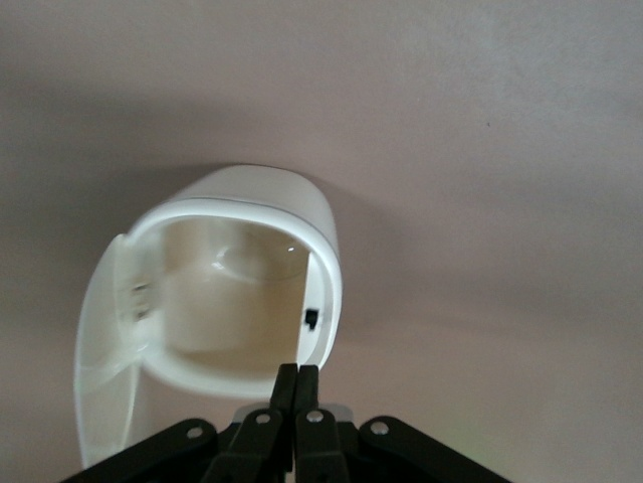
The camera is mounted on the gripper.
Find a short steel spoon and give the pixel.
Not in view
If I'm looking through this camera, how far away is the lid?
21.5 cm
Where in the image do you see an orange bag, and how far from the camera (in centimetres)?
Can't see any orange bag
